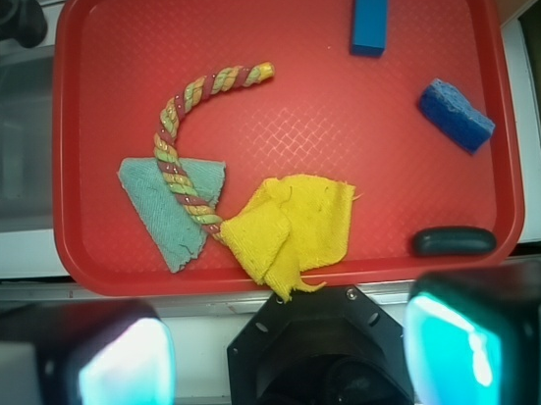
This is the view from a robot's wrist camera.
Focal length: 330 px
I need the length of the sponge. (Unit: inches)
2.5 in.

